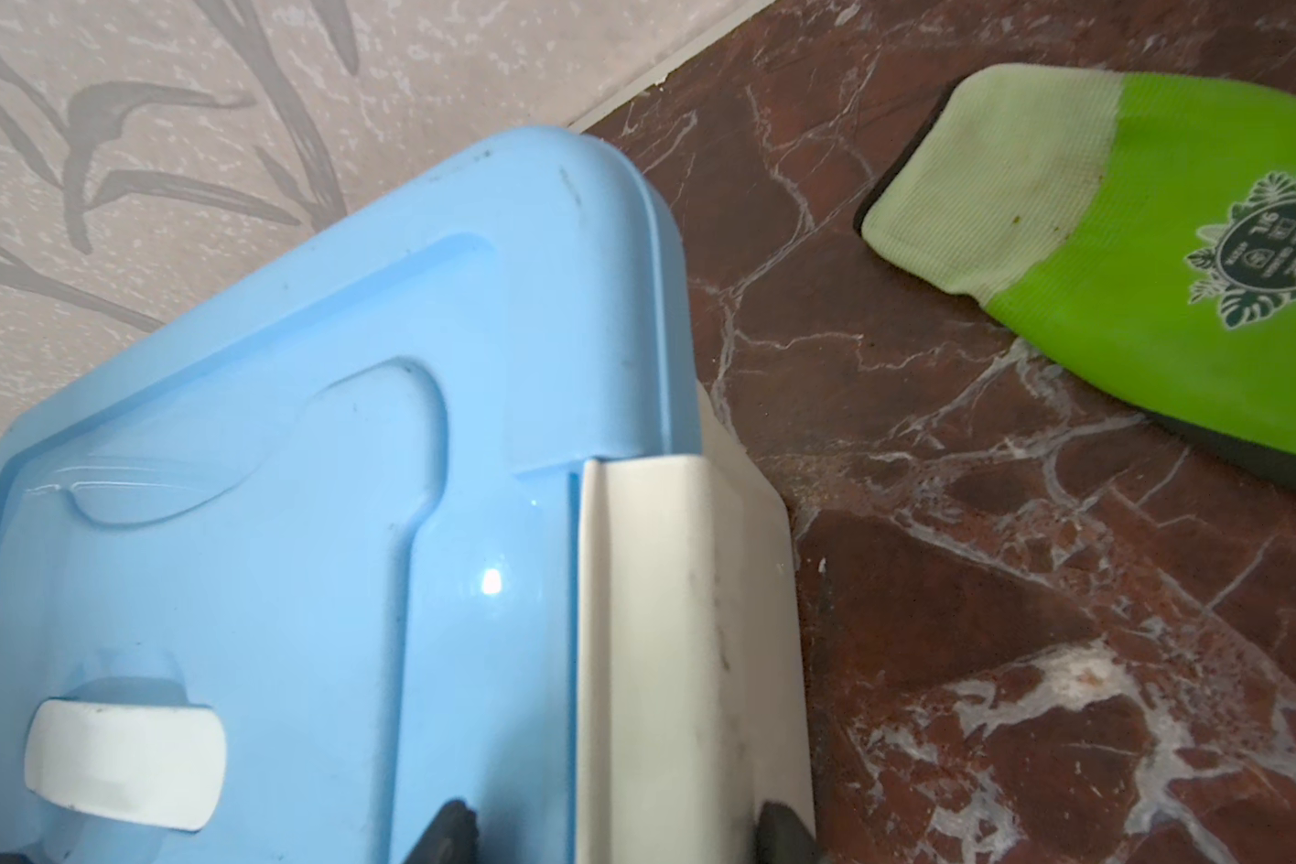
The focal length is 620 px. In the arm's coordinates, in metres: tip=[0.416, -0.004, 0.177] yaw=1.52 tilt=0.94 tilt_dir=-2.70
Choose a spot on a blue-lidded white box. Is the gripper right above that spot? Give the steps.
Blue-lidded white box: pixel (377, 554)
Where the gripper would land: (601, 829)
Offset right in the image ≈ -0.044 m
Offset up in the image ≈ 0.043 m
Image right, in the arm's axes = (cos(yaw), sin(yaw)) = (cos(1.52), sin(1.52)) = (0.051, 0.999)
Image up, in the arm's axes = (-sin(yaw), cos(yaw)) = (-0.999, 0.051)
Move = offset right × image right + offset up × image up = -0.044 × (0.051, 0.999) + 0.043 × (-0.999, 0.051) = (-0.045, -0.042) m
Target = tip + move = (0.416, -0.004) + (-0.045, -0.042) = (0.371, -0.046) m
Distance to move = √((-0.045)² + (-0.042)²) = 0.062 m
Lined up (within 0.02 m)? 0.062 ≥ 0.02, so no
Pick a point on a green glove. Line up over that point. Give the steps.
Green glove: pixel (1244, 249)
Where the gripper would land: (601, 829)
Offset right in the image ≈ 0.137 m
Offset up in the image ≈ 0.139 m
Image right, in the arm's axes = (cos(yaw), sin(yaw)) = (cos(1.52), sin(1.52)) = (0.051, 0.999)
Image up, in the arm's axes = (-sin(yaw), cos(yaw)) = (-0.999, 0.051)
Move = offset right × image right + offset up × image up = 0.137 × (0.051, 0.999) + 0.139 × (-0.999, 0.051) = (-0.132, 0.144) m
Target = tip + move = (0.416, -0.004) + (-0.132, 0.144) = (0.284, 0.140) m
Distance to move = √((-0.132)² + 0.144²) = 0.195 m
Lined up before the move (within 0.02 m)? 0.195 ≥ 0.02, so no
